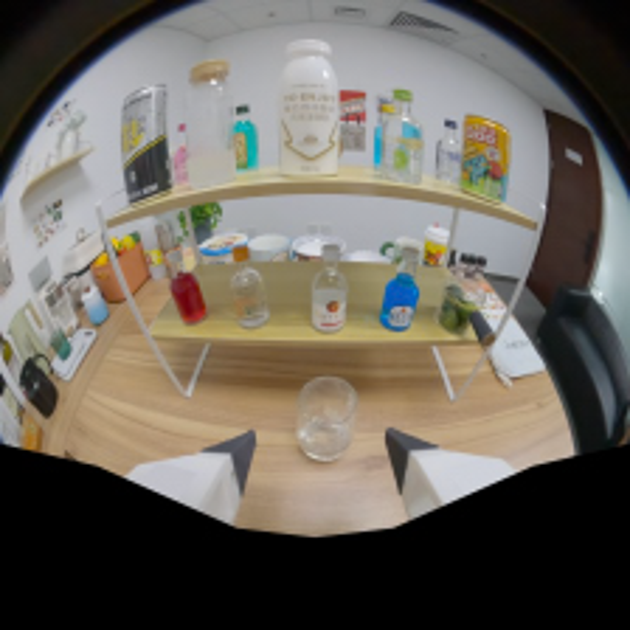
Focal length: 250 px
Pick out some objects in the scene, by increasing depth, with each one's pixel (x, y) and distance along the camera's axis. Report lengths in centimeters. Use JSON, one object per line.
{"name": "clear glass bottle", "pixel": [403, 139], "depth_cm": 15.5}
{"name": "white bottle", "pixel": [448, 153], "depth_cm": 22.4}
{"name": "teal bottle", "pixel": [246, 139], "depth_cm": 23.8}
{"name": "clear drinking glass", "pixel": [310, 434], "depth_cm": 24.2}
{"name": "clear glass bottle", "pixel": [330, 288], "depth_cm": 24.7}
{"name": "blue liquid bottle", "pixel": [400, 299], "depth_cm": 25.5}
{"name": "clear glass bottle", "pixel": [248, 291], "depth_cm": 25.7}
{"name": "red liquid bottle", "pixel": [187, 293], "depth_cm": 26.7}
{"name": "two-tier shelf rack", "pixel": [288, 282], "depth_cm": 37.1}
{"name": "yellow snack can", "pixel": [437, 240], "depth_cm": 62.4}
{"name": "green potted plant", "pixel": [206, 217], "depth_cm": 127.1}

